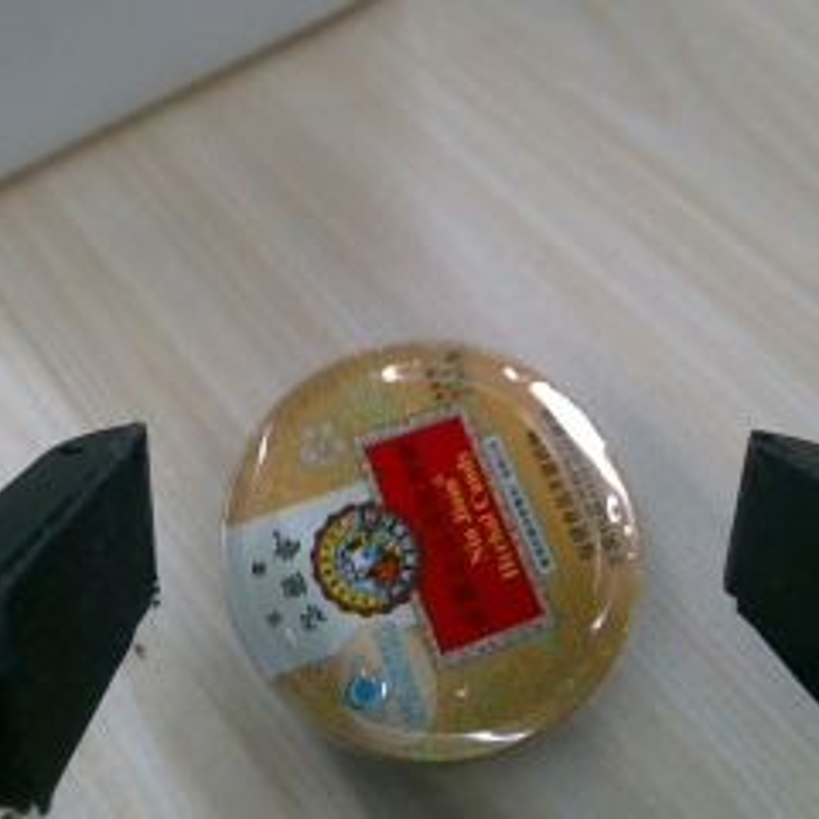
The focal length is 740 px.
| width across the round gold candy tin @ 431,537 | 6.7cm |
